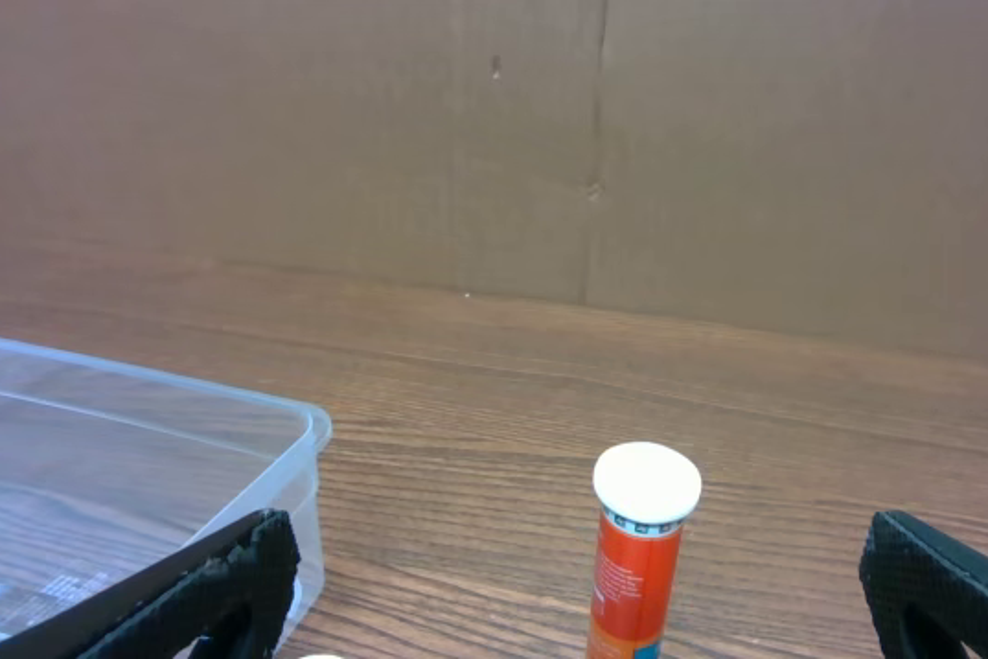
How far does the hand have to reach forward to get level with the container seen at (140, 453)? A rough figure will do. 7 inches
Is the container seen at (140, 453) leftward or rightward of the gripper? left
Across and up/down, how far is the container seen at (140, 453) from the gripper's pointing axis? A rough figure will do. left by 9 inches, down by 5 inches
